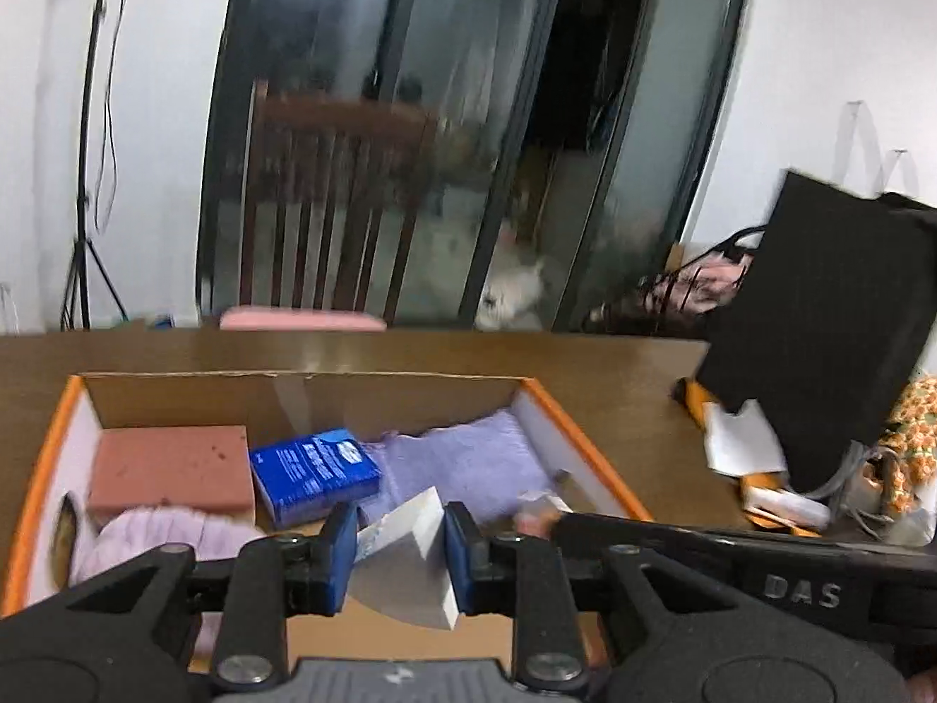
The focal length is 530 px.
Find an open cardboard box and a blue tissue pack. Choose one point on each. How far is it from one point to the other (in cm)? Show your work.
Open cardboard box: at (51, 451), depth ≈ 22.6 cm
Blue tissue pack: at (316, 476), depth ≈ 31.7 cm
Gap in the image plane ≈ 12.9 cm
Depth gap = 31.7 − 22.6 = 9.1 cm
Straight-line distance = √(gap in the image plane² + depth gap²) = √(12.9² + 9.1²) = 15.8 cm
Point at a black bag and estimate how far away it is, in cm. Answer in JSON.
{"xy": [828, 338], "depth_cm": 43.6}
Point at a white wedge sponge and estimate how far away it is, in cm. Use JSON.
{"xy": [409, 568], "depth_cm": 13.4}
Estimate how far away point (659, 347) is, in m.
0.717
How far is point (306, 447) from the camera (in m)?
0.336
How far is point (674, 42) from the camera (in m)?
1.816
